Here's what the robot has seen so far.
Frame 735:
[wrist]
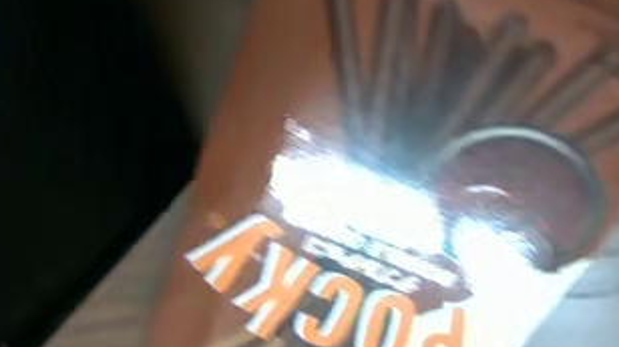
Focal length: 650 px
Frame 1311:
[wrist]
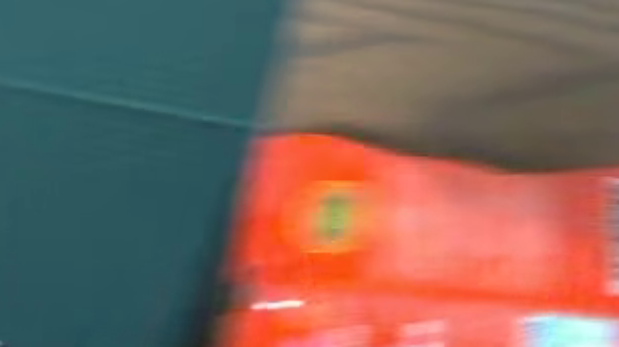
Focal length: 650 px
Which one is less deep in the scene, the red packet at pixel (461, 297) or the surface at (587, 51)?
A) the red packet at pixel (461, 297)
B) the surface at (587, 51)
A) the red packet at pixel (461, 297)
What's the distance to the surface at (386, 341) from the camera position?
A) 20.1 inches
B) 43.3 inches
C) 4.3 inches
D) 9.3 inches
D) 9.3 inches
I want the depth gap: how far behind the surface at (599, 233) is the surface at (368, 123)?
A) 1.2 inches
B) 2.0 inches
B) 2.0 inches
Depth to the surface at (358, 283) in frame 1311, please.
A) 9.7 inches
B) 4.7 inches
A) 9.7 inches
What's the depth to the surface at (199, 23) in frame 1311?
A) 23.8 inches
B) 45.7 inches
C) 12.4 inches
C) 12.4 inches
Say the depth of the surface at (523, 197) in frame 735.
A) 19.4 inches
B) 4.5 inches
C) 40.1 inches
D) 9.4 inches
B) 4.5 inches
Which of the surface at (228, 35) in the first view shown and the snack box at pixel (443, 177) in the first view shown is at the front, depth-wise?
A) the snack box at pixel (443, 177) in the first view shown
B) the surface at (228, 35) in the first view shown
A) the snack box at pixel (443, 177) in the first view shown
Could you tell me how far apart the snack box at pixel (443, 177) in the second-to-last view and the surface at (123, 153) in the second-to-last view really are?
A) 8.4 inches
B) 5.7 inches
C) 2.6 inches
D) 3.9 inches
C) 2.6 inches
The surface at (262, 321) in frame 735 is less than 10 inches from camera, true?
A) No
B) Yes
B) Yes
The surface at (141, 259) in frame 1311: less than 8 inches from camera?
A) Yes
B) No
B) No
